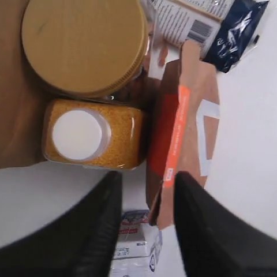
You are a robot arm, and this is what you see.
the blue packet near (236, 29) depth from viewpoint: 31.2 cm.
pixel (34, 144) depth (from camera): 28.7 cm.
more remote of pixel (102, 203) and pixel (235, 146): Pixel (235, 146).
